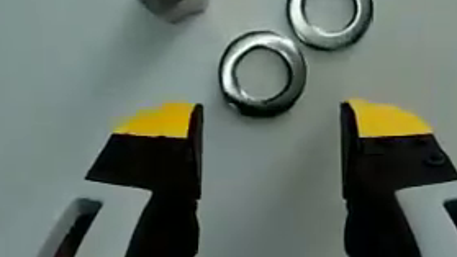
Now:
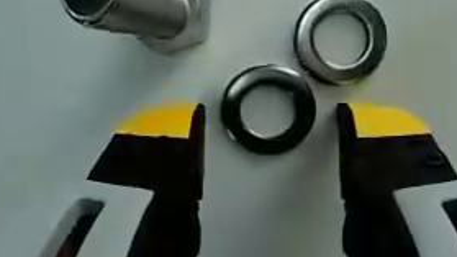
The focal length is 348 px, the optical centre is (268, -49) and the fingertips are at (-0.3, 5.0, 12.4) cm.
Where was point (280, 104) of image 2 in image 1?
[273, 67]
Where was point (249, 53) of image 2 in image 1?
[245, 20]
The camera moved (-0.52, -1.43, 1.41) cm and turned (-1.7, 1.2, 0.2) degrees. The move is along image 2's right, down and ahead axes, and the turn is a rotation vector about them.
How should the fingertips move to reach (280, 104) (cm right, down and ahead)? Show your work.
Match in image 1: (273, 67)
Lens distortion: too large to triangulate
Depth by eye ≈ 12.4 cm
Right of the camera ≈ 0.4 cm
Down from the camera ≈ 5.8 cm
Offset = (right, down, depth) - fingertips = (0.4, 5.8, 12.4) - (-0.3, 5.0, 12.4) = (0.7, 0.8, 0.0) cm
Between the fingers? yes
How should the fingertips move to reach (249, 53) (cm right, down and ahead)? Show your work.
Match in image 1: (245, 20)
Lens distortion: small
Corrected for the turn = (245, 20) rotated by (1.7, -1.2, -0.2) degrees = (238, 10)
Parallax in y = 10 - 53 = -43 px
Pixels from centre = 10 - (-49) = 59 px
Depth = (focal length · move down - pixels from centre · move ahead) / parallax = (348 · (-1.43) - 59 · 1.41) / (-43) = (-497.64 - 83.19) / (-43) = -580.83 / (-43) = 13.5 cm
Right of the camera ≈ -0.8 cm
Down from the camera ≈ 4.1 cm
Offset = (right, down, depth) - fingertips = (-0.8, 4.1, 13.5) - (-0.3, 5.0, 12.4) = (-0.5, -0.9, 1.1) cm
Between the fingers? maybe
